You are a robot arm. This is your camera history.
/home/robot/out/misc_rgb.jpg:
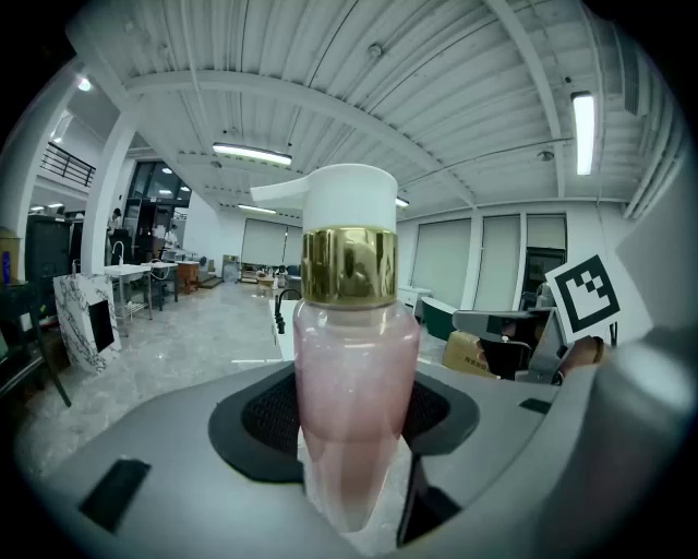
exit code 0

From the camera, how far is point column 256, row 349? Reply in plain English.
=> The distance between the lens and point column 256, row 349 is 1.75 m.
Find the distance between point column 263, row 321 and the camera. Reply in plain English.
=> Point column 263, row 321 appears at a camera distance of 2.63 m.
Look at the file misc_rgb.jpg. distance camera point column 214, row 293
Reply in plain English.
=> The depth at point column 214, row 293 is 3.66 m.
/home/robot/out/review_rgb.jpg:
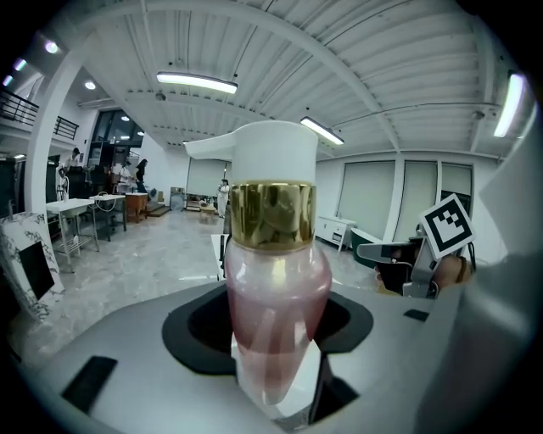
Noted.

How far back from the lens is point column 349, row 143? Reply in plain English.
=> From where the picture was taken, point column 349, row 143 is about 2.88 m away.
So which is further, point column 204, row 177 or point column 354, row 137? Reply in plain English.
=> Between point column 204, row 177 and point column 354, row 137, the one lying at greater depth is point column 204, row 177.
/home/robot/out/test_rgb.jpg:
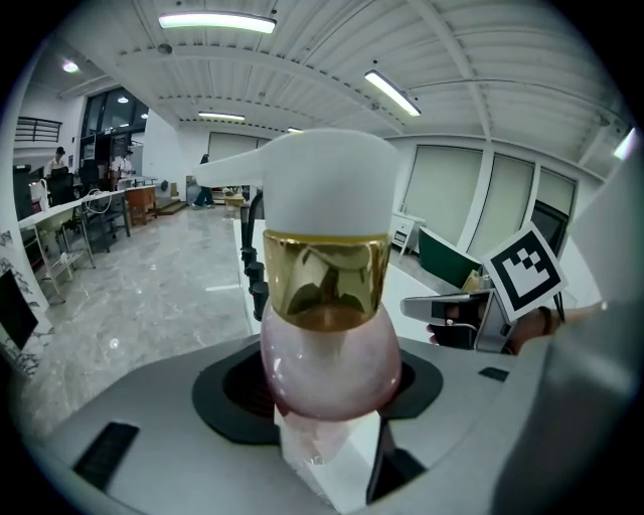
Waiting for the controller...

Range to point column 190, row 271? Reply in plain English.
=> Point column 190, row 271 sits 1.26 m from the camera.
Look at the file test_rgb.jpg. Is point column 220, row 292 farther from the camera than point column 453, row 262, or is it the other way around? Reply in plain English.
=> In terms of distance to the camera, between point column 220, row 292 and point column 453, row 262 the larger belongs to point column 453, row 262.
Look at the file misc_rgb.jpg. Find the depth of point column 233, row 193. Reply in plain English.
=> From the lens, point column 233, row 193 is about 3.99 m away.
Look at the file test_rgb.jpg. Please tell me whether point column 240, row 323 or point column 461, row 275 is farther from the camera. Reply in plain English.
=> Given point column 240, row 323 and point column 461, row 275, the farther one from the lens is point column 461, row 275.
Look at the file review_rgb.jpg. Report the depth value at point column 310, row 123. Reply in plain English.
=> Point column 310, row 123 is at a depth of 1.96 m.
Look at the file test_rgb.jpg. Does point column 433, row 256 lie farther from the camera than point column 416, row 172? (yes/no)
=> No
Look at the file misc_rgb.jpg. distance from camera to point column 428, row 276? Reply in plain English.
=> The estimated depth of point column 428, row 276 from the camera is 3.96 m.
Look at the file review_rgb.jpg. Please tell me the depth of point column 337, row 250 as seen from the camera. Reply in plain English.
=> The depth of point column 337, row 250 is 3.13 m.
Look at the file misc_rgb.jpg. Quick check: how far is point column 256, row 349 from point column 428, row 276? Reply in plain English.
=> A string stretched from point column 256, row 349 to point column 428, row 276 would measure 4.01 m.
